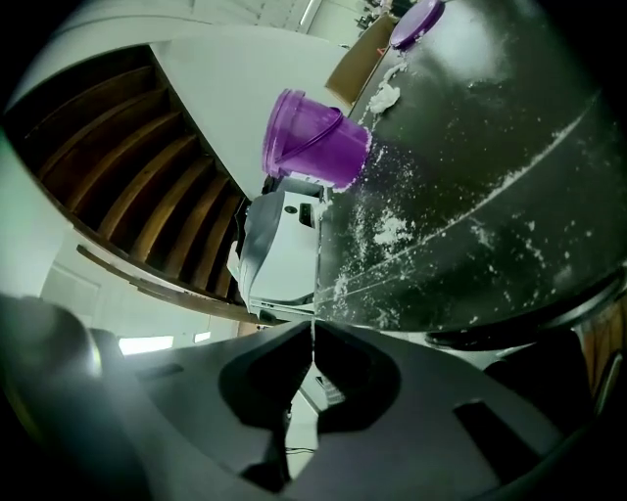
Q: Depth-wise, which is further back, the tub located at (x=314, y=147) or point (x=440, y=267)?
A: tub located at (x=314, y=147)
